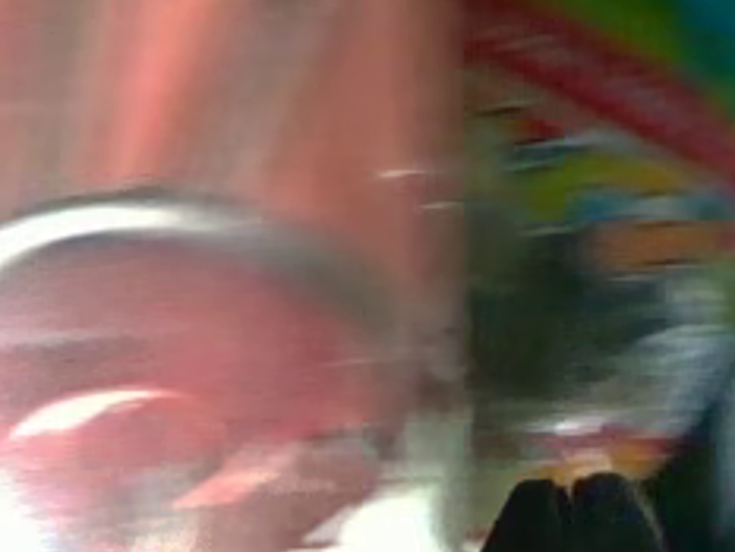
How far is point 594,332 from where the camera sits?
0.358ft

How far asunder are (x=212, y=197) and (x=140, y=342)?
16mm

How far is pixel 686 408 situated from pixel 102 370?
0.200 ft

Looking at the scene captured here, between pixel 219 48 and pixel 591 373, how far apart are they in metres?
0.05

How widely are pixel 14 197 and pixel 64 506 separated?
0.03 metres

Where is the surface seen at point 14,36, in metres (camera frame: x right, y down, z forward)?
(-0.028, -0.019, 0.087)

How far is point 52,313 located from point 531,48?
0.167 feet

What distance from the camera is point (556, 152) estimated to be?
10.3 centimetres

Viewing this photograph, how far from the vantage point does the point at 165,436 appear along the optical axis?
0.336ft

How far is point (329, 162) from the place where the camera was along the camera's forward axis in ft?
0.29

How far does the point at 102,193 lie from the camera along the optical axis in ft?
0.30

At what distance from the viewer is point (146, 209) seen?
0.304 ft

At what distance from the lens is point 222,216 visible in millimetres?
93

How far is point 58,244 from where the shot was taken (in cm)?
9.5

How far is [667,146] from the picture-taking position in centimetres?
10.2

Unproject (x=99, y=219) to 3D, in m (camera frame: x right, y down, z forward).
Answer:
(-0.022, -0.005, 0.093)

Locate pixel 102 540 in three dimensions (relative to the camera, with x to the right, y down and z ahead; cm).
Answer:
(-2.5, 2.5, 10.8)

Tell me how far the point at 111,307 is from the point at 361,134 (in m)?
0.03
